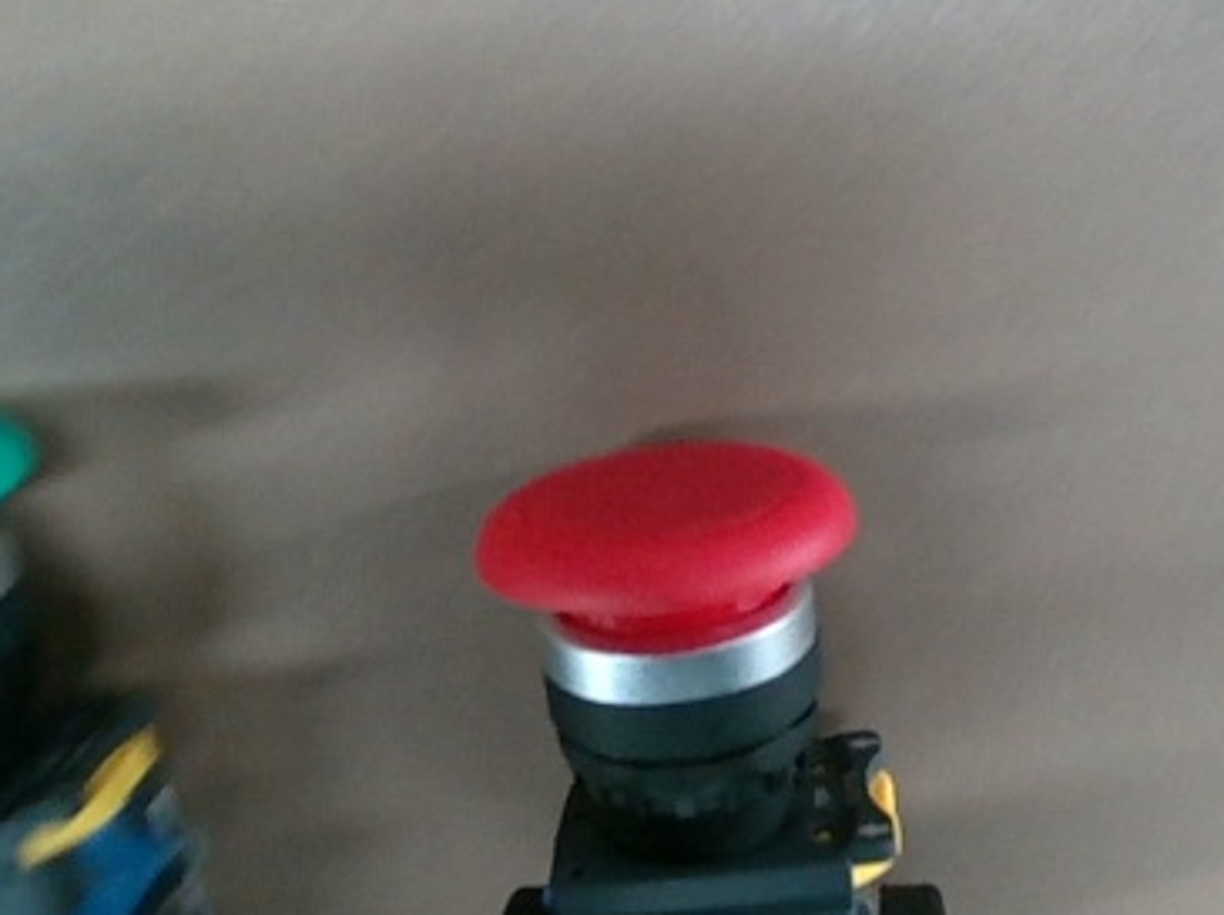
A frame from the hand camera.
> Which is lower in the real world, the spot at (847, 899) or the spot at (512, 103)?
The spot at (512, 103).
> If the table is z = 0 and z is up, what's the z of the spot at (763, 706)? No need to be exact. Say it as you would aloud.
Three centimetres.
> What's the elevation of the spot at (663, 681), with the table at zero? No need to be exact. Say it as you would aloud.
Three centimetres.
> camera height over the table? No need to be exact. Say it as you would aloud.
Fifteen centimetres.
